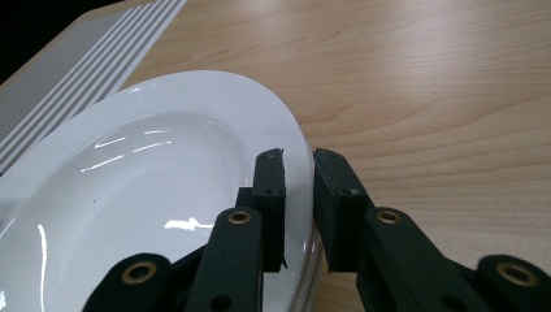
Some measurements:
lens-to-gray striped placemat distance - 41.8 cm
